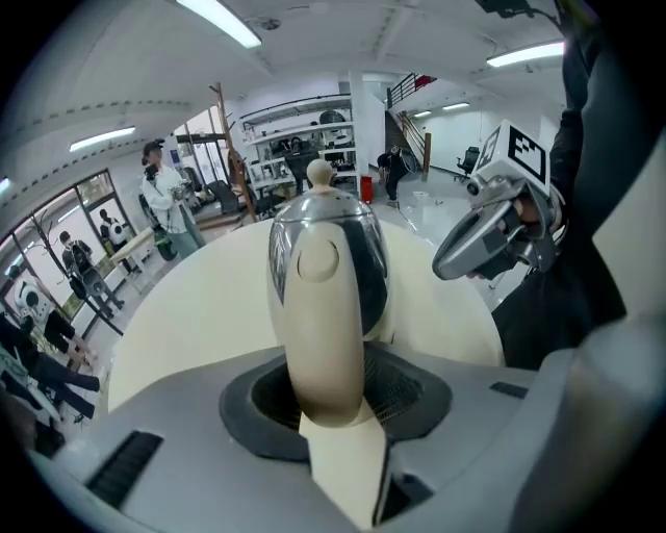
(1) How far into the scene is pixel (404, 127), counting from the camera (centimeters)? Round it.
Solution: Roughly 500 cm.
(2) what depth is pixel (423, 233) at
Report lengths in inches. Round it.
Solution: Roughly 80 in.
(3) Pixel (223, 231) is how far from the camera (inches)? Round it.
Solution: Roughly 111 in.
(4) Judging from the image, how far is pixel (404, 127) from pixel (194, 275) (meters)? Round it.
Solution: Roughly 8.18 m.
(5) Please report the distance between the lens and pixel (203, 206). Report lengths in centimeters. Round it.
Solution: Roughly 425 cm.
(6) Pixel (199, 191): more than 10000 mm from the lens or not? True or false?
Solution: False.
